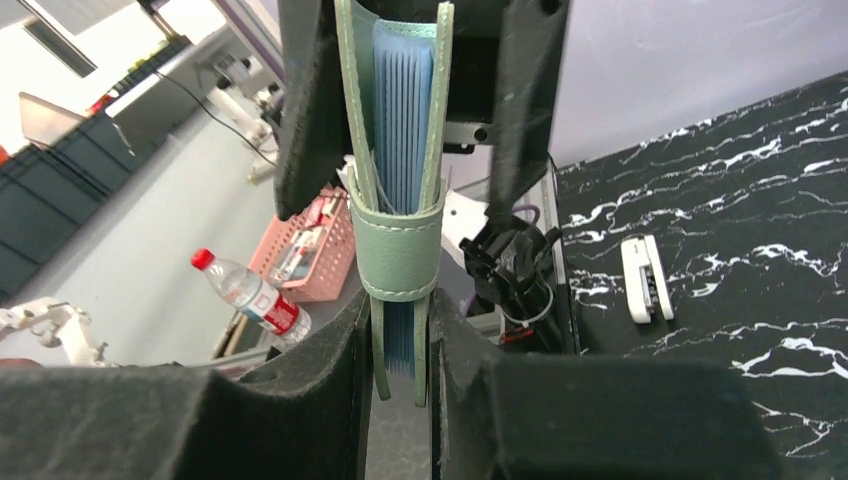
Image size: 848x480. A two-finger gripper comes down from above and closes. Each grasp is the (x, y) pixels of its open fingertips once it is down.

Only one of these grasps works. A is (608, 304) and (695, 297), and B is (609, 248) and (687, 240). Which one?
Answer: A

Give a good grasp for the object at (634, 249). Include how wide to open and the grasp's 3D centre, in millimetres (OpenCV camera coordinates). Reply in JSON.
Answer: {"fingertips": [[619, 288], [676, 278]], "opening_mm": 58, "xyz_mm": [246, 44, 478]}

